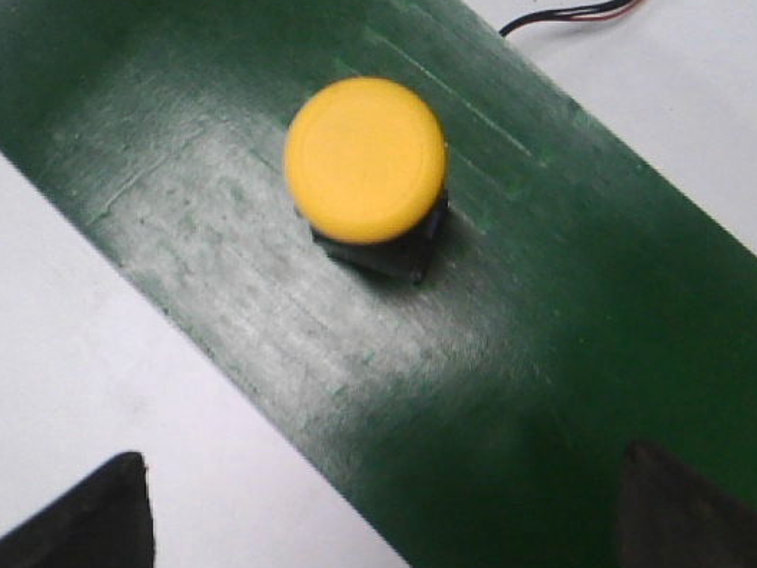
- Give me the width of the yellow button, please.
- about 37 mm
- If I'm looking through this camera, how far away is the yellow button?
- about 159 mm
